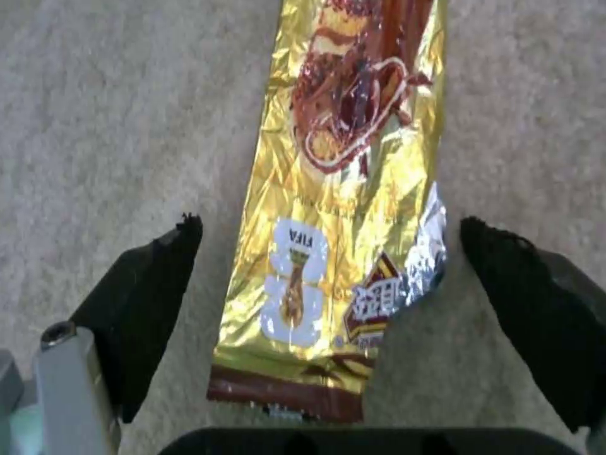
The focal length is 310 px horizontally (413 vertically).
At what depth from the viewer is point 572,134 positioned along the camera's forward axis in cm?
12.0

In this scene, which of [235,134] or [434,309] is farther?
[235,134]

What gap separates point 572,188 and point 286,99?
111 millimetres

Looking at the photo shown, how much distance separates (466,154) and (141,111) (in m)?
0.152

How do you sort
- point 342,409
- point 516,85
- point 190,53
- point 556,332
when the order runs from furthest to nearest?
point 190,53 > point 516,85 > point 342,409 > point 556,332

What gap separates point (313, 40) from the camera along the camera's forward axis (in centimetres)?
11.8

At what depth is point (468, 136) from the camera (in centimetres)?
12.6

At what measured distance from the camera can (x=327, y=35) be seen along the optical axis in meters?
0.117

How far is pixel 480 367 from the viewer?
4.39 inches

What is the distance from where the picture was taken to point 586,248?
0.110 m

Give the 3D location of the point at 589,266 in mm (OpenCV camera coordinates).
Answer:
(101, 10, 109)

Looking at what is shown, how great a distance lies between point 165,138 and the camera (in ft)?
0.486

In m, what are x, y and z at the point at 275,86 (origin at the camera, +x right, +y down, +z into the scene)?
(-0.011, -0.040, 0.116)

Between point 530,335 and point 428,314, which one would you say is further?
point 428,314

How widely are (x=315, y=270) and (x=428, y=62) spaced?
72 millimetres

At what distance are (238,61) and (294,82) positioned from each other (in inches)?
1.90

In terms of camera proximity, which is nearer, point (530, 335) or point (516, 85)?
point (530, 335)

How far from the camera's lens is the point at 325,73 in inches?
4.52

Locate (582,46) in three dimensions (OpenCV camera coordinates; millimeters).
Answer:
(112, -56, 124)

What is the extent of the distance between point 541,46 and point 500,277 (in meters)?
0.084

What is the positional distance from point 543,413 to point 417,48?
0.106 m

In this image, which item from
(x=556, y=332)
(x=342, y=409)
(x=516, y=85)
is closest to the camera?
(x=556, y=332)

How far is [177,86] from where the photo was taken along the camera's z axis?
5.99 inches
